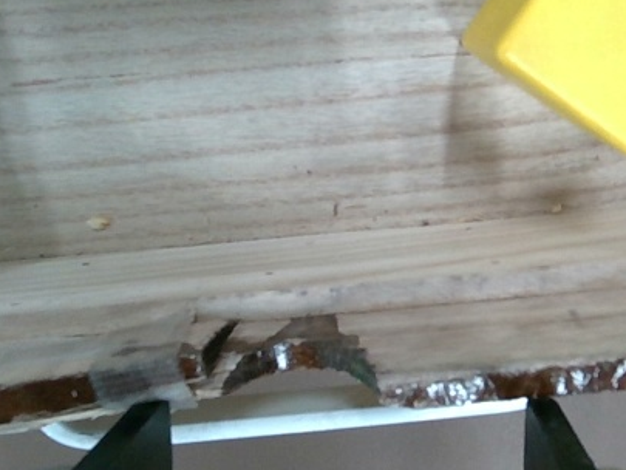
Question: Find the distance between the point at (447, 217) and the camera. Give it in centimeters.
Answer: The camera is 19.5 cm from the point at (447, 217).

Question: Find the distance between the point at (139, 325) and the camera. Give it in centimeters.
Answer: The camera is 16.6 cm from the point at (139, 325).

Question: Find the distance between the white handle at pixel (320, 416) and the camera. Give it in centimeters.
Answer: The camera is 18.7 cm from the white handle at pixel (320, 416).

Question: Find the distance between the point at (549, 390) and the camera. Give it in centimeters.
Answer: The camera is 13.6 cm from the point at (549, 390).

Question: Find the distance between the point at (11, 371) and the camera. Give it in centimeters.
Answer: The camera is 15.7 cm from the point at (11, 371).

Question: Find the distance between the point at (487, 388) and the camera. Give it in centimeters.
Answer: The camera is 13.8 cm from the point at (487, 388).

